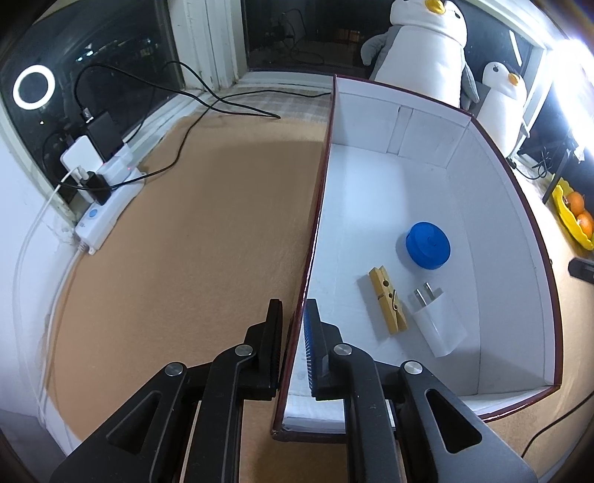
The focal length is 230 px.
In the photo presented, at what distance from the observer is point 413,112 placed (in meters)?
0.22

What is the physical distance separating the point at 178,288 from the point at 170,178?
0.534 ft

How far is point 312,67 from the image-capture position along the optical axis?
1.322ft

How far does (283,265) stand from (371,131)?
0.21 metres

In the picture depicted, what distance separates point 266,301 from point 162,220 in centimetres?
15.5

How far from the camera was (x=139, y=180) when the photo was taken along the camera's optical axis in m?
0.24

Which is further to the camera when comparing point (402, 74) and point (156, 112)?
point (156, 112)

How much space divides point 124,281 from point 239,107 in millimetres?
352

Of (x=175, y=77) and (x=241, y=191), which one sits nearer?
(x=241, y=191)

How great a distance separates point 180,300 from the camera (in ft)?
0.61

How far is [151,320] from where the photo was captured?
174mm

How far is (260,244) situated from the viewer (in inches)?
8.41

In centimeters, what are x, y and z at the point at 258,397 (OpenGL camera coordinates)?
(-1.2, -5.2, -6.6)

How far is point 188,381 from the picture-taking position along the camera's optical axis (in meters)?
0.07

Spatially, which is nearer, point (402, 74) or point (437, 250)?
point (437, 250)

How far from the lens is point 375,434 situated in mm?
41

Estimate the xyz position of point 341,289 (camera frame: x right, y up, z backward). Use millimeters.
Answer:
(41, -36, -189)
